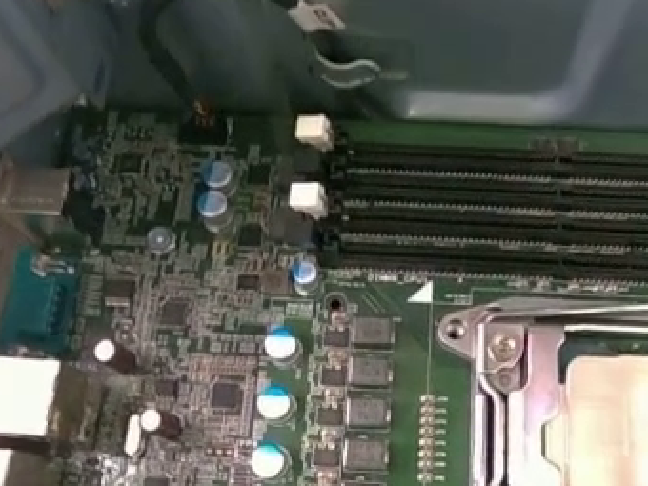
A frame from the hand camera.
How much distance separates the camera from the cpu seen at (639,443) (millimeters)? 175 mm
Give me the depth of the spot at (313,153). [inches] 7.9 in
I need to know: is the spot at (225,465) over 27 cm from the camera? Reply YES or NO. NO
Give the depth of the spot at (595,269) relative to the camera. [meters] 0.198 m
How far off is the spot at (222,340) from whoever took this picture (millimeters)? 203 mm
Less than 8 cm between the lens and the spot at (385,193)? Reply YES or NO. NO
